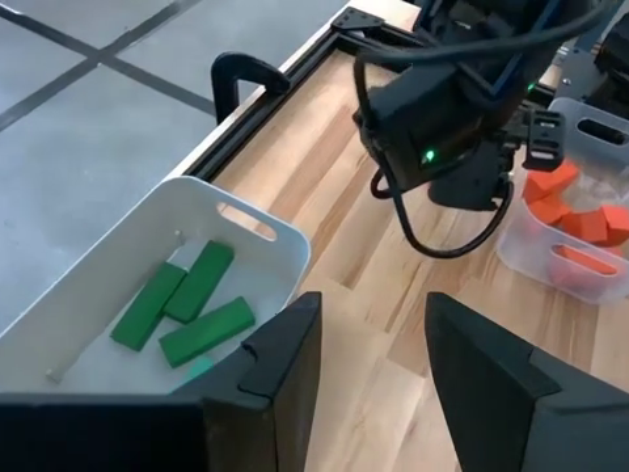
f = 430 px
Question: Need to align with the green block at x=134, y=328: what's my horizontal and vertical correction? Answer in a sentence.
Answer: The offset is 178 mm left and 127 mm down.

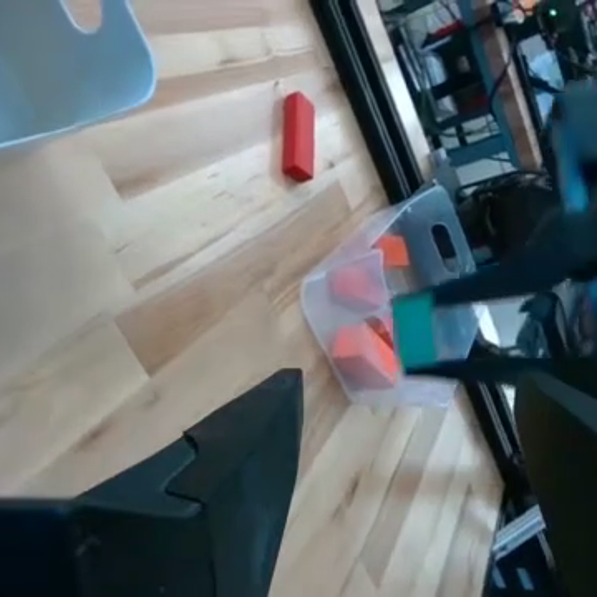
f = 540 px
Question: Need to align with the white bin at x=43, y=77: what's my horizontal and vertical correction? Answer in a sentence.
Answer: The offset is 164 mm left and 70 mm up.

